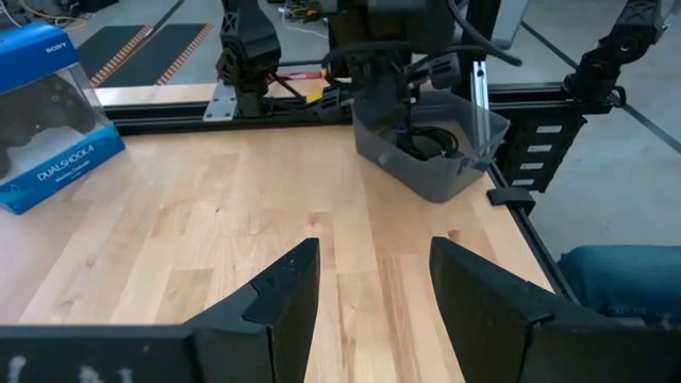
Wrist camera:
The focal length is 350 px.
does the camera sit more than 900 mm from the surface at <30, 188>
No.
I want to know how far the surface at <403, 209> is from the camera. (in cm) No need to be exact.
About 46 cm.
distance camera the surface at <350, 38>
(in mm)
About 354 mm.
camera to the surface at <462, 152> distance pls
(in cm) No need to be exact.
About 53 cm.
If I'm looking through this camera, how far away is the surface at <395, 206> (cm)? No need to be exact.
About 46 cm.
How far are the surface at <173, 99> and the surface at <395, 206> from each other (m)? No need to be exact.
About 0.48 m.
